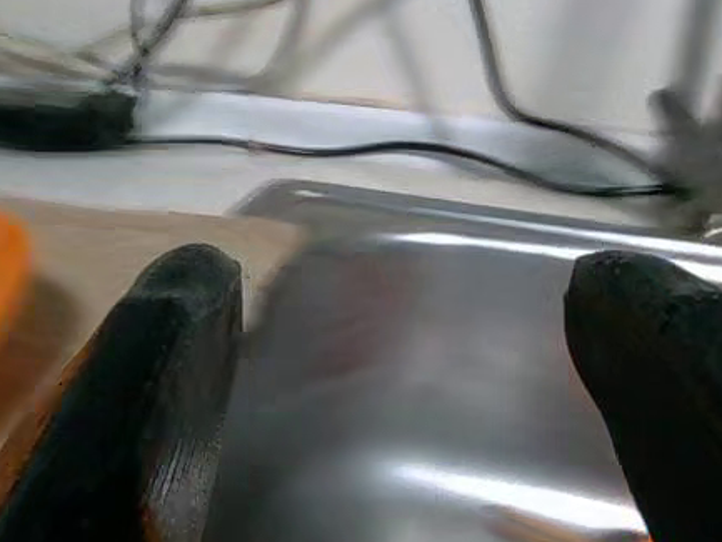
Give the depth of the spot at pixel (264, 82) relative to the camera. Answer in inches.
approximately 18.9 inches
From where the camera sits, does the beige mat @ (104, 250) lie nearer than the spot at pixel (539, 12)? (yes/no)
yes
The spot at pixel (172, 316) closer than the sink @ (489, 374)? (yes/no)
yes
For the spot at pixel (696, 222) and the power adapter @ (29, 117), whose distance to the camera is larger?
the power adapter @ (29, 117)
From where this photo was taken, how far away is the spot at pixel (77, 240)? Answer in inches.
approximately 12.6 inches
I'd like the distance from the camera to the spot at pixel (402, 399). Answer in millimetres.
approximately 409 millimetres
